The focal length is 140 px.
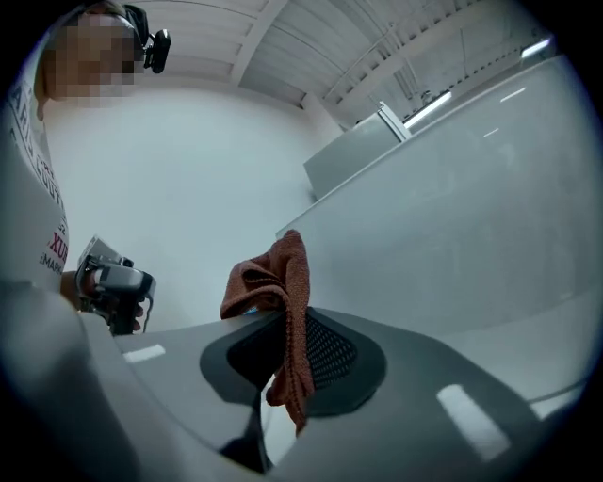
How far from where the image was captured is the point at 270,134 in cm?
96.2

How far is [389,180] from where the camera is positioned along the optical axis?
9.0 centimetres

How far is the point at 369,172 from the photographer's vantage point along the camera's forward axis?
9.9cm

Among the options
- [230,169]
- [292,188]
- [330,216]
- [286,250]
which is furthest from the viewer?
[292,188]

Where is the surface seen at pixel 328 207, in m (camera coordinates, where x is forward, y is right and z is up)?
(0.138, 0.028, 0.030)

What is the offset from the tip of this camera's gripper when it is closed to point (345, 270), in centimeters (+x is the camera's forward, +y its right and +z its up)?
(3.6, 5.4, 1.9)

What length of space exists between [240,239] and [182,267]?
0.256 metres

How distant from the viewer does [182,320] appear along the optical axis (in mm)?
355

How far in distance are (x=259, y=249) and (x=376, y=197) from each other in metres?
0.579

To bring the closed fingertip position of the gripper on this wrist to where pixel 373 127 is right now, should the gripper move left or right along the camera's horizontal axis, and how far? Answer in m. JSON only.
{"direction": "right", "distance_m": 0.357}

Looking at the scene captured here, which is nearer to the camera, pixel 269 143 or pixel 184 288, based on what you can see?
pixel 184 288

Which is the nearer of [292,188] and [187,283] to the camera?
[187,283]

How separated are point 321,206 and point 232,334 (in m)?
0.129

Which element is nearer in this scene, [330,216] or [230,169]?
[330,216]

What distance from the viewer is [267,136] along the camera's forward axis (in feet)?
3.039

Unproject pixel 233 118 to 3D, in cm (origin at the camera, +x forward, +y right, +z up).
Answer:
(80.6, -49.2, 88.0)

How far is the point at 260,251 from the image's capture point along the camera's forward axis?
24.35 inches

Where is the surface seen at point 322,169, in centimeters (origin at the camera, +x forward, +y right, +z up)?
(73.5, 12.3, 37.4)

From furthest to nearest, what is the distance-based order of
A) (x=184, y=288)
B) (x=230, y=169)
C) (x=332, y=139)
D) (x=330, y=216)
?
1. (x=332, y=139)
2. (x=230, y=169)
3. (x=184, y=288)
4. (x=330, y=216)

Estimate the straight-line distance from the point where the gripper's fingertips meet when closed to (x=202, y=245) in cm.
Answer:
53.8

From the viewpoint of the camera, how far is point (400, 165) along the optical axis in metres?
0.081

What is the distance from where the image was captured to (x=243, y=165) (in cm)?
73.1

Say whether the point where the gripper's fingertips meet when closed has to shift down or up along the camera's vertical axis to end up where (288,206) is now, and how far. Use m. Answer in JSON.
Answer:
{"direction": "up", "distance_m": 0.233}

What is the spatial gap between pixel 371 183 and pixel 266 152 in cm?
97.8

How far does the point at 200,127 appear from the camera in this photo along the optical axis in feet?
2.084

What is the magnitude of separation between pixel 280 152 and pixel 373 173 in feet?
3.432
